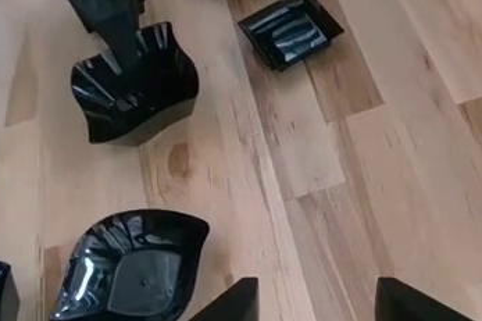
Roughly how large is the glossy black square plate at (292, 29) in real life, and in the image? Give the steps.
Actual size ≈ 6.0 cm
Edge pixels: (256, 48), (326, 11)
Size in pixels = sqrt((326 - 256)^2 + (48 - 11)^2) = 79 px
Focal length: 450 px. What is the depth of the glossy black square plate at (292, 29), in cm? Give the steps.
Depth = focal length * actual size / size in pixels = 450 * 6.0 / 79 = 34.2 cm
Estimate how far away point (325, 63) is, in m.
0.341
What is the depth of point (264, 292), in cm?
27.9
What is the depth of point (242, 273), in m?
0.287
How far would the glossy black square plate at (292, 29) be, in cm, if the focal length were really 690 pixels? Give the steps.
Depth = focal length * actual size / size in pixels = 690 * 6.0 / 79 = 52.4 cm
